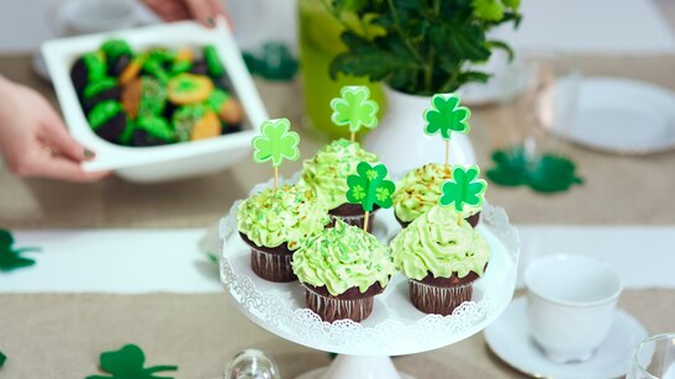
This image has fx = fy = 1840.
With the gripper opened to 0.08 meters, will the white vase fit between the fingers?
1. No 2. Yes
1
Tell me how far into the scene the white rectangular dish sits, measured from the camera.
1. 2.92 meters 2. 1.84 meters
2
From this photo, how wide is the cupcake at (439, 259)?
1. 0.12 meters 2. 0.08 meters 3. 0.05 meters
2
